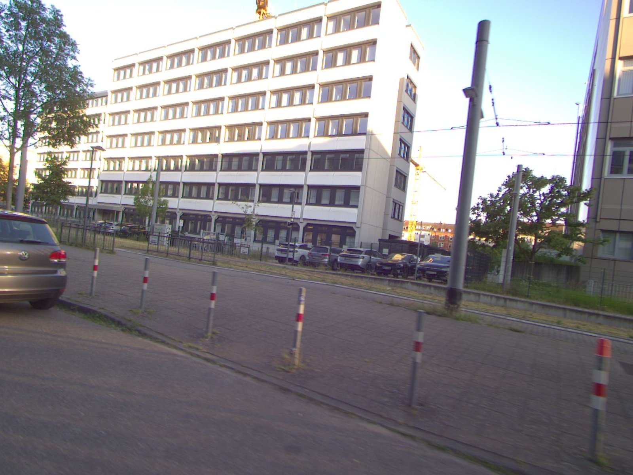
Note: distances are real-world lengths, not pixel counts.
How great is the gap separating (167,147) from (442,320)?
4751 centimetres

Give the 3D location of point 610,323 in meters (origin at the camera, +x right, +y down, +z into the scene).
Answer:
(10.48, 2.95, 14.35)

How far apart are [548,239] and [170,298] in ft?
68.1

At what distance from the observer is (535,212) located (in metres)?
22.2

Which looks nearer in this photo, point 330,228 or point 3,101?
point 3,101

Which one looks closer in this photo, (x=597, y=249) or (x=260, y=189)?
(x=597, y=249)

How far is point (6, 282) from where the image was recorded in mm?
5009

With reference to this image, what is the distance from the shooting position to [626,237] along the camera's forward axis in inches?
934

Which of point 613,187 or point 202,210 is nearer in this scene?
point 613,187

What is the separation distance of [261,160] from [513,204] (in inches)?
1046

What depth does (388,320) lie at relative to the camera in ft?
25.1

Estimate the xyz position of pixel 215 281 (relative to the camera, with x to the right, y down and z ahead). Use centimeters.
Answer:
(-270, 113, 1029)

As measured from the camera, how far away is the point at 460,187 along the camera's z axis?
29.1 ft

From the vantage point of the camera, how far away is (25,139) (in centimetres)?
972

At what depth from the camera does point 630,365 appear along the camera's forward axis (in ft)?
20.9

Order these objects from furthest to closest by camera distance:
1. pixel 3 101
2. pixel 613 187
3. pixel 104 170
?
pixel 104 170 > pixel 613 187 > pixel 3 101

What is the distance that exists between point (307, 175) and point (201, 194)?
49.7 feet

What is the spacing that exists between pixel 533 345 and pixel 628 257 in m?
21.8

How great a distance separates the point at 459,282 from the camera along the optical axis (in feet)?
28.9

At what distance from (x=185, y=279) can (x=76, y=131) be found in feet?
15.8

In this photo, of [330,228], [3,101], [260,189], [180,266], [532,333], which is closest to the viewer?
[532,333]

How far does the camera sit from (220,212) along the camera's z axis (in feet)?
143

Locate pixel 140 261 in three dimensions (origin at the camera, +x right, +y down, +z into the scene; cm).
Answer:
(-655, 84, 1422)
